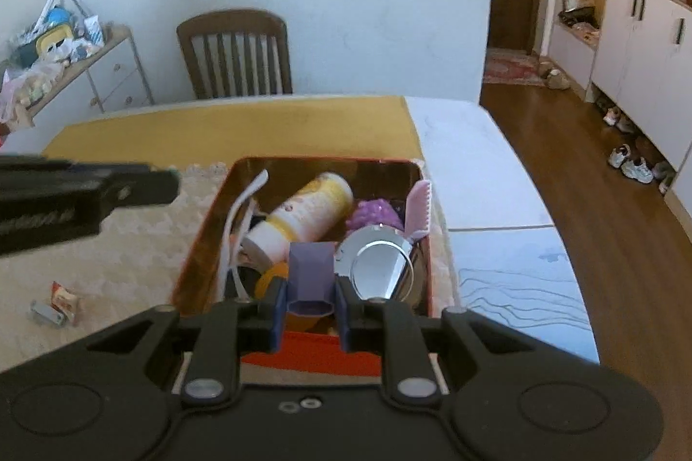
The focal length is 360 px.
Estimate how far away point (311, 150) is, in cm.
46.0
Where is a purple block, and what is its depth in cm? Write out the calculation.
Location: (310, 264)
Opposite edges: (310, 315), (312, 242)
Span in pixels = sqrt((312 - 310)^2 + (315 - 242)^2) = 73 px
True span: about 3.0 cm
Depth = focal length * true span / span in pixels = 360 * 3.0 / 73 = 14.8 cm
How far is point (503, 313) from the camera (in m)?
0.270
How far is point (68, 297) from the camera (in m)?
0.297
